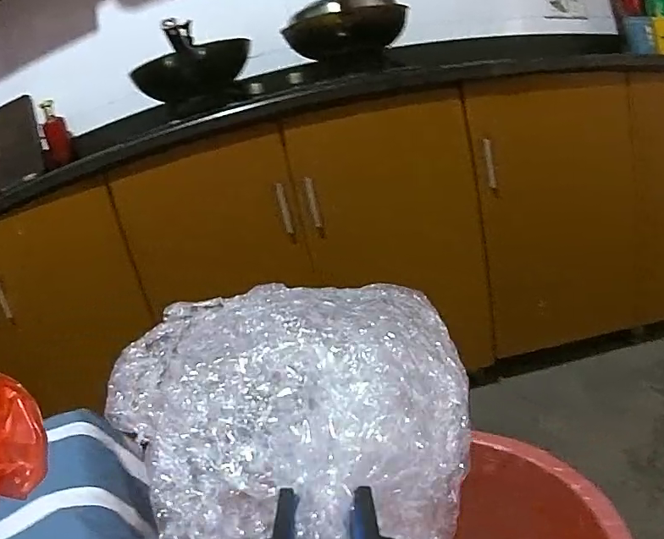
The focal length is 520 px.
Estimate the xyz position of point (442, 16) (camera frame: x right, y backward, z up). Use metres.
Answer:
(0.337, -1.470, 0.807)

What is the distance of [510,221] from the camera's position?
3.609ft

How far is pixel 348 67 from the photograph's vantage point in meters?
1.23

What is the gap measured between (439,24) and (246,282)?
102.1 cm

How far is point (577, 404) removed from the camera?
3.559 ft

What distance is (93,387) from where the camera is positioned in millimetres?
1152

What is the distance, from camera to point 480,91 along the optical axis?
3.323ft

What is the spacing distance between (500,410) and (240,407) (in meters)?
1.11

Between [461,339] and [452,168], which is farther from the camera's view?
[461,339]

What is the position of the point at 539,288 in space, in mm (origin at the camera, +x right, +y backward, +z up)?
(485, -1153, -31)

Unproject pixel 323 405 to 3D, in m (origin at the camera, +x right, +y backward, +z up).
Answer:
(-0.002, -0.135, -0.036)

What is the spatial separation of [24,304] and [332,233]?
2.413ft

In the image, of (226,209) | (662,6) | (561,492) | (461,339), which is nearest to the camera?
(561,492)

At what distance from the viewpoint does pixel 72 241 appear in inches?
41.29

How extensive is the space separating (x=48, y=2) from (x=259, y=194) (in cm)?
112.4

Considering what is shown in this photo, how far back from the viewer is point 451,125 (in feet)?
3.40

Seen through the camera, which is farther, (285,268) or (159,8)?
(159,8)

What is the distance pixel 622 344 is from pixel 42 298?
58.27 inches

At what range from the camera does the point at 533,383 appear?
1199 millimetres

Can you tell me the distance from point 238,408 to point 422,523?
59 millimetres

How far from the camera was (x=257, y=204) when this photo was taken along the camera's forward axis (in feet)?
3.48

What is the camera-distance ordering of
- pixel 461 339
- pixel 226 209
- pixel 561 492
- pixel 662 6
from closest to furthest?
pixel 561 492
pixel 226 209
pixel 461 339
pixel 662 6

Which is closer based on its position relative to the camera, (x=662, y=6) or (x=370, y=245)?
(x=370, y=245)
